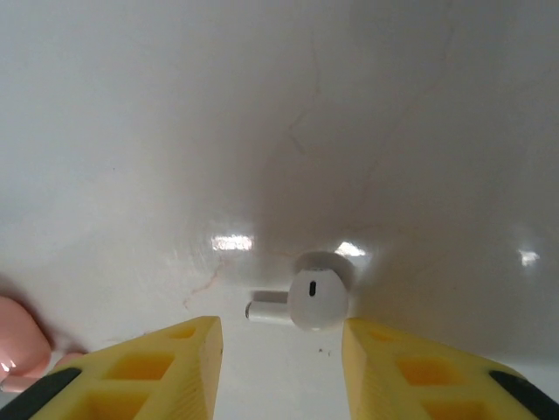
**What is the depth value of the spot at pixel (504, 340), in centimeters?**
8.4 cm

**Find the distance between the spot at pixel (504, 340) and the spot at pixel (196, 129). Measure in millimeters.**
93 mm

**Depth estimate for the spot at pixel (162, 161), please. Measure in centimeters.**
9.3 cm

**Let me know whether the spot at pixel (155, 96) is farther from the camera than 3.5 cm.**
Yes

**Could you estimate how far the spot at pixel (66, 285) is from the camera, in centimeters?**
13.7 cm

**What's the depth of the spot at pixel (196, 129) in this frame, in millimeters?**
85 mm

